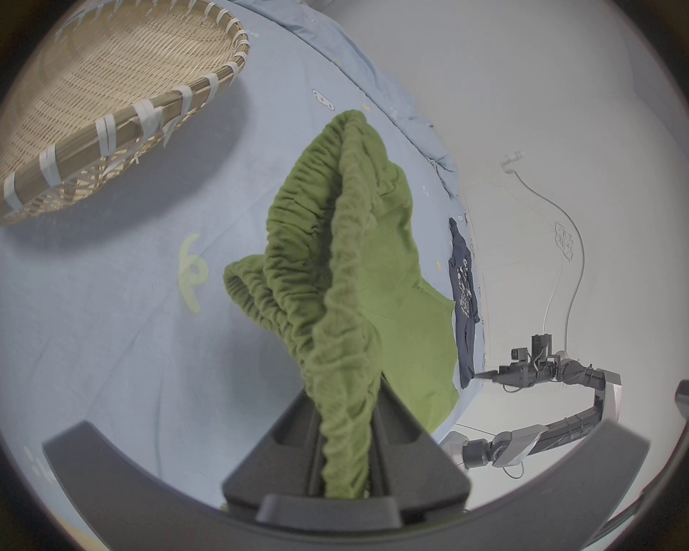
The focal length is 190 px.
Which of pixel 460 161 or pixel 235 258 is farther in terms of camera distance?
pixel 460 161

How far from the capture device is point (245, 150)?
0.15 meters

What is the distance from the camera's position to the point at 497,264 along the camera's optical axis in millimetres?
874

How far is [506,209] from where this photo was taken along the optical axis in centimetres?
88.4

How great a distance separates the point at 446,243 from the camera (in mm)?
582

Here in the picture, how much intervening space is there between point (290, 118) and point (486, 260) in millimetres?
1159

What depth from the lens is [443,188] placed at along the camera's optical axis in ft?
2.61

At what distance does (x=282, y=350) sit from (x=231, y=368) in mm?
43

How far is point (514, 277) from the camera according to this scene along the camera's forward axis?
2.580 feet

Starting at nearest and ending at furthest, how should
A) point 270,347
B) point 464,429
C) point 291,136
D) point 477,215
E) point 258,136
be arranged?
point 270,347 → point 258,136 → point 291,136 → point 464,429 → point 477,215

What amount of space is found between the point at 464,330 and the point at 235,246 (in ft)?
2.13

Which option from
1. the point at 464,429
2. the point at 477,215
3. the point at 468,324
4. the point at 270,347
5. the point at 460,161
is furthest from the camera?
the point at 460,161

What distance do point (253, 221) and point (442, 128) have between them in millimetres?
1903

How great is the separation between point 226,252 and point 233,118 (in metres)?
0.15

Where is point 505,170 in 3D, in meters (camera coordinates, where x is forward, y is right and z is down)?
(0.920, 1.092, -0.717)

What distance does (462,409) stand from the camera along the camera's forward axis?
47.9 cm

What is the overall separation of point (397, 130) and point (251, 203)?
0.61 m

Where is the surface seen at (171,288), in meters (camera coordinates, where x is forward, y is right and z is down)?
(0.097, -0.114, 0.008)

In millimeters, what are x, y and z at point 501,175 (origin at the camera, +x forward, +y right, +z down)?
(939, 1054, -672)

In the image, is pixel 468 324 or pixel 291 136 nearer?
pixel 291 136

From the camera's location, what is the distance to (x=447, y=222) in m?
0.66

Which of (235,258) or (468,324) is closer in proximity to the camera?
(235,258)

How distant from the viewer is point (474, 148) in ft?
3.70
